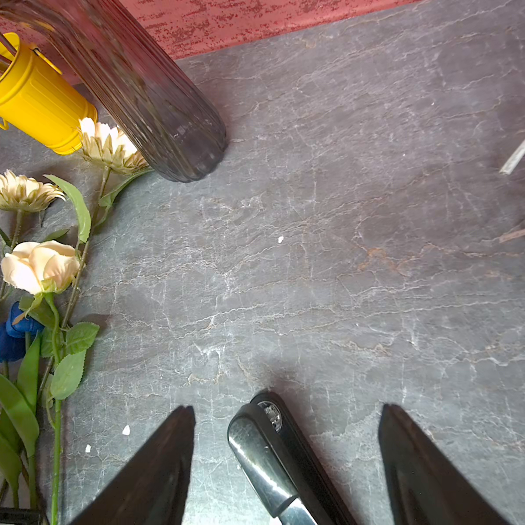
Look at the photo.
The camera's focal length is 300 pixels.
(1) Report the distance the blue tulip at (5, 344) lies ahead of the fingertips along the gripper's heading. Give it in centimetres. Number only.
Solution: 20.5
(2) Would lining up on the blue tulip at (5, 344) mean heading right? True or false?
Solution: false
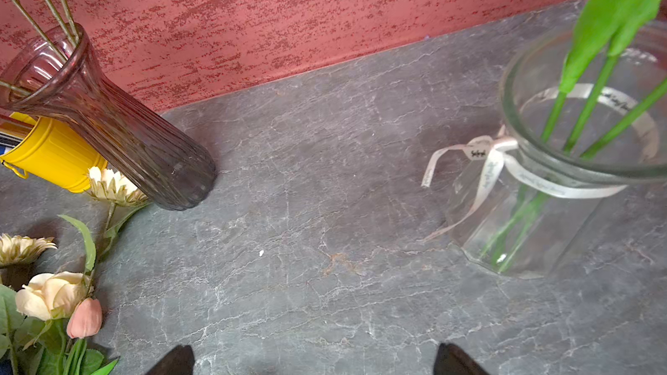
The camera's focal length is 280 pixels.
(3) Report the distance the pink tulip lies ahead of the fingertips along the gripper's heading. Give it in centimetres. Number only.
Solution: 18.9
(4) Would lining up on the pink tulip mean heading right? True or false?
Solution: false
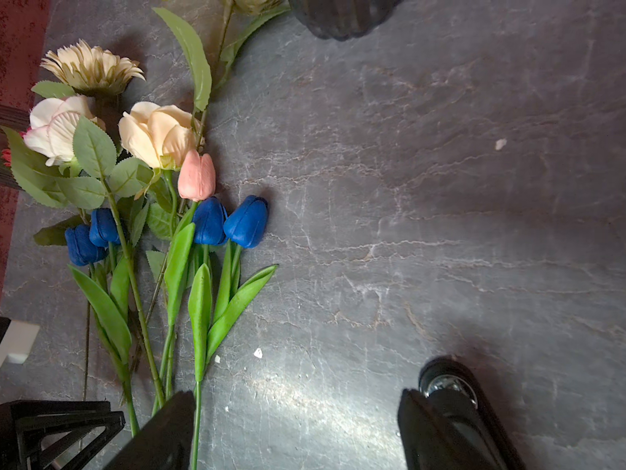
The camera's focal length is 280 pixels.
(5) Report the distance the cream sunflower lies ahead of the fingertips along the gripper's heading. Give it in centimetres. Number only.
Solution: 30.2
(6) Would lining up on the cream sunflower mean heading right? True or false?
Solution: false
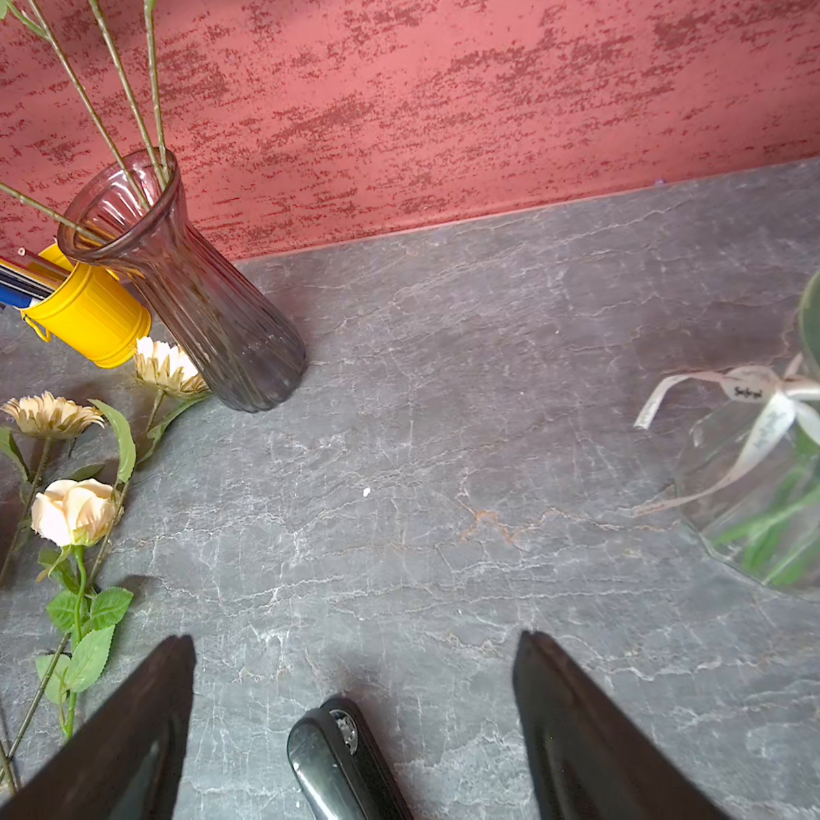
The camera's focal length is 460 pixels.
(7) Report the distance the ribbon tag at (747, 392) lies ahead of the fingertips along the gripper's heading. Give it in centimetres. Number only.
Solution: 13.6
(8) Would lining up on the ribbon tag at (747, 392) mean heading right? True or false?
Solution: true
